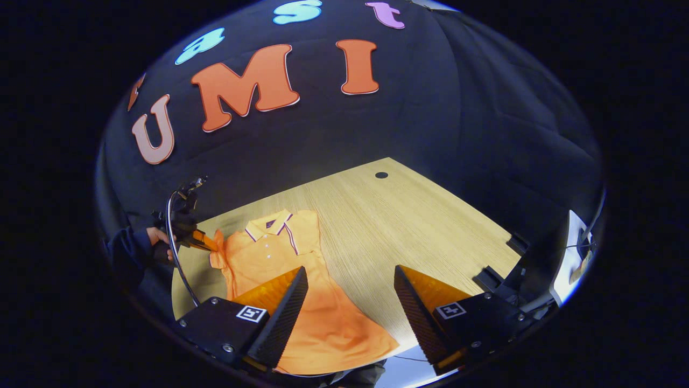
Question: Which sits closer to the camera, the spot at (286, 224) or the spot at (360, 127), in this frame?
Answer: the spot at (286, 224)

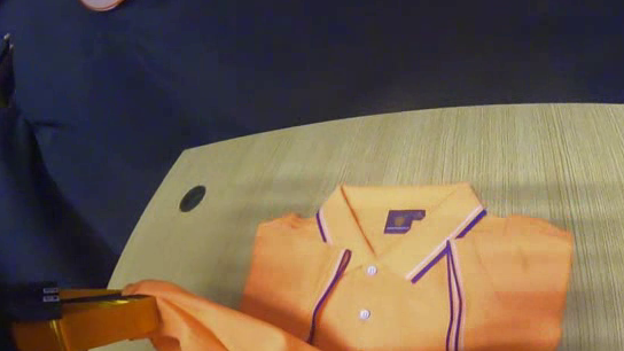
Question: Which sits closer to the camera, the spot at (271, 155) or the spot at (540, 171), in this frame?
Answer: the spot at (540, 171)

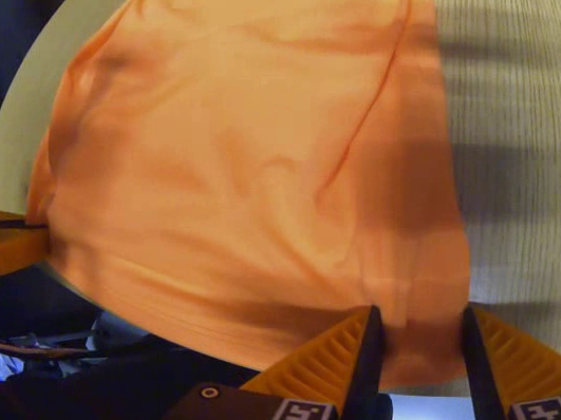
Question: Which sits closer to the camera, the spot at (321, 139) or the spot at (509, 382), in this frame?
Answer: the spot at (509, 382)

